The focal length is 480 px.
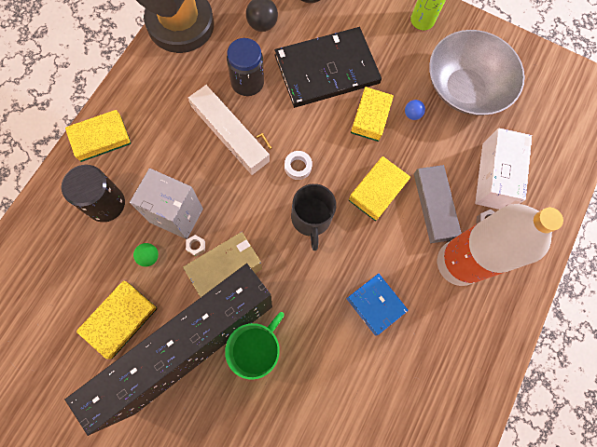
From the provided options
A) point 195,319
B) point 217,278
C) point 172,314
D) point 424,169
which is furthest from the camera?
point 424,169

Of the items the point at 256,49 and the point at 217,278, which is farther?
the point at 256,49

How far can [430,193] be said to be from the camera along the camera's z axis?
35.55 inches

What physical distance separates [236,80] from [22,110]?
1.19 meters

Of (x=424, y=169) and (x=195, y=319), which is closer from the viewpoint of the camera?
(x=195, y=319)

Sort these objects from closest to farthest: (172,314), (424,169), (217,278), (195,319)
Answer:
(195,319) → (217,278) → (172,314) → (424,169)

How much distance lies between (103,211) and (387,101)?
57.5 centimetres

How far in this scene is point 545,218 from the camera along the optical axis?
60.1cm

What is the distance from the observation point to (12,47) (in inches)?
70.18

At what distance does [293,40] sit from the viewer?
3.316 ft

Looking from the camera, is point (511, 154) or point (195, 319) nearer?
point (195, 319)

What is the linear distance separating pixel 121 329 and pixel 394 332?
0.48 meters

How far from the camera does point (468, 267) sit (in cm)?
77.9

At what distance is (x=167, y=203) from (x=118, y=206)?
15.1 centimetres

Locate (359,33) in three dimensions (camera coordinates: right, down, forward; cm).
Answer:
(12.8, -39.8, 99.9)

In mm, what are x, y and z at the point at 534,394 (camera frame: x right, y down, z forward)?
(765, 553, 1541)

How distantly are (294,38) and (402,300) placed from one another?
0.59 meters

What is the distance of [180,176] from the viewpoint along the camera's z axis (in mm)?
921

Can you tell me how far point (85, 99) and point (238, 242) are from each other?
1.24 metres

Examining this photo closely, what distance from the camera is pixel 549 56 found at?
1028 mm

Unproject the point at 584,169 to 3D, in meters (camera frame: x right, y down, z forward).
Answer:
(0.578, -0.110, 0.963)

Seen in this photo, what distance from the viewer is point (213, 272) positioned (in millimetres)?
802

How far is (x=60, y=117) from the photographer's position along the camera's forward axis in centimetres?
171.7
